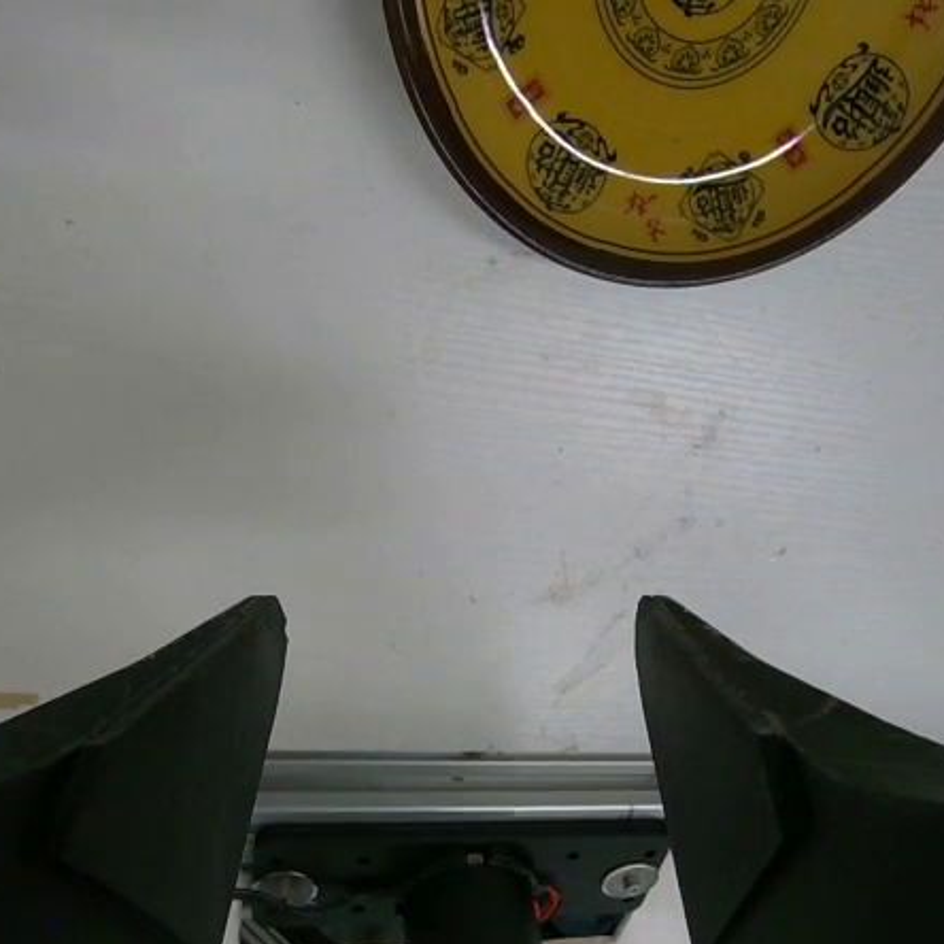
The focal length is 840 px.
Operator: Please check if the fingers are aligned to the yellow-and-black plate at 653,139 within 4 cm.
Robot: No
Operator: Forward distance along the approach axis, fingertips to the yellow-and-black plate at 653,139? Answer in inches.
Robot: 4.9 in
